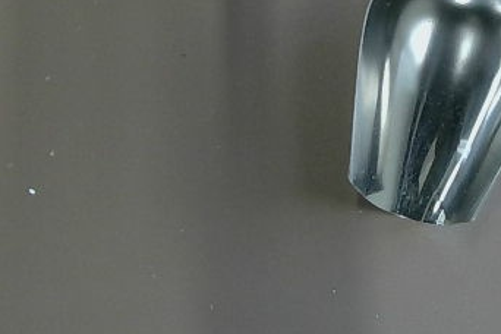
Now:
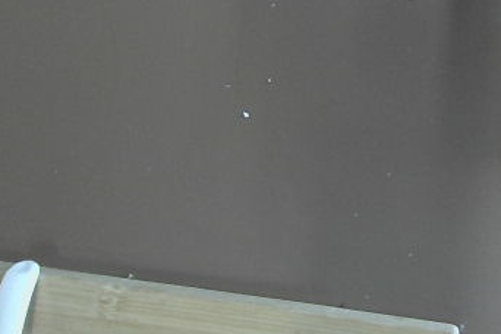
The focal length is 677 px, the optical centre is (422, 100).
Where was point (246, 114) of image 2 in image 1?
[33, 191]
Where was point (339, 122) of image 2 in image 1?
[126, 185]
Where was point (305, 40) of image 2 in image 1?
[83, 108]
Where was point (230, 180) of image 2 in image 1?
[23, 259]
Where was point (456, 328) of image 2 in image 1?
out of view
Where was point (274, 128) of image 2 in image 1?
[62, 200]
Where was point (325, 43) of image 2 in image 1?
[104, 108]
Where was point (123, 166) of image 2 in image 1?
out of view
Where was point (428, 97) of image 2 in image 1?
[211, 148]
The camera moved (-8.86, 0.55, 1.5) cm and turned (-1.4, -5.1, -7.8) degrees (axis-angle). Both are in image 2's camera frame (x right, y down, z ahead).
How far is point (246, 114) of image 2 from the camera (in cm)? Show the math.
In image 1: (33, 191)
Lens distortion: small
Corrected for the turn = (33, 191) rotated by (1.4, 5.1, 7.8) degrees = (103, 123)
Shift in x = 103 - 246 = -143 px
Pixels from centre = 103 - 422 = -319 px
Depth = (focal length * move right - pixels from centre * move ahead) / shift = (677 * (-8.86) - (-319) * 1.5) / (-143) = (-5998.22 - (-478.5)) / (-143) = -5519.72 / (-143) = 38.6 cm
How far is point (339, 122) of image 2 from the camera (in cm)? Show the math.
In image 1: (126, 185)
Lens distortion: small
Corrected for the turn = (126, 185) rotated by (1.4, 5.1, 7.8) degrees = (188, 130)
Shift in x = 188 - 339 = -151 px
Pixels from centre = 188 - 422 = -234 px
Depth = (focal length * move right - pixels from centre * move ahead) / shift = (677 * (-8.86) - (-234) * 1.5) / (-151) = (-5998.22 - (-351)) / (-151) = -5647.22 / (-151) = 37.4 cm
